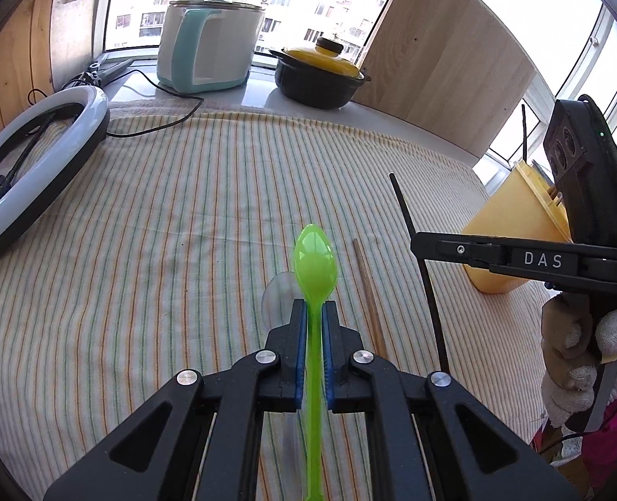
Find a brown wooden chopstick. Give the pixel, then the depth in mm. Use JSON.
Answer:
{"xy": [367, 288], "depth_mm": 202}

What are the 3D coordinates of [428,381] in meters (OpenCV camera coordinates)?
(0.037, 0.041, 0.065)

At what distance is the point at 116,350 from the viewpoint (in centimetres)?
11.1

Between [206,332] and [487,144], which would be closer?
[206,332]

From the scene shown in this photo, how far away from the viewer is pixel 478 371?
0.622 ft

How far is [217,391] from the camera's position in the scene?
65 millimetres

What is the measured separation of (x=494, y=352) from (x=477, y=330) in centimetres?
4.0

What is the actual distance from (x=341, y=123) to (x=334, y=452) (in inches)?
17.07

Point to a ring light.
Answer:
[37,165]

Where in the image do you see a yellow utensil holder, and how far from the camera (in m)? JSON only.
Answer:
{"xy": [512, 215], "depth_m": 0.200}

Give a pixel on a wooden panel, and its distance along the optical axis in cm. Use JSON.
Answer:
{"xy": [450, 71], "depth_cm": 42.8}

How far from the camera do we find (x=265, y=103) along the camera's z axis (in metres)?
0.34

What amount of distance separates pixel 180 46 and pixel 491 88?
2.465 feet

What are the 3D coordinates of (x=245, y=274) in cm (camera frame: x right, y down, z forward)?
(-4.4, 1.7, 17.5)

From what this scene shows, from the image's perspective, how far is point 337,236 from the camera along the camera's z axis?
22.5cm

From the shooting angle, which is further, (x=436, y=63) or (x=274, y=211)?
(x=436, y=63)

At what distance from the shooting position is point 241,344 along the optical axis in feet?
0.48

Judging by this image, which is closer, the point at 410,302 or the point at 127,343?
the point at 127,343

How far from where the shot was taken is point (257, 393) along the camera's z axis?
0.07 m

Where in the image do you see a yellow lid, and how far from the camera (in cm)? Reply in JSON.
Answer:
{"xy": [318, 58], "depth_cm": 32.0}

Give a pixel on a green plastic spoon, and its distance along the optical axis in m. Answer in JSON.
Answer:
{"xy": [315, 264], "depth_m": 0.126}

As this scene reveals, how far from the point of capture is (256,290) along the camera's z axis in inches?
6.72

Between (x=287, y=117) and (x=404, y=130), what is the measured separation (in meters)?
0.31
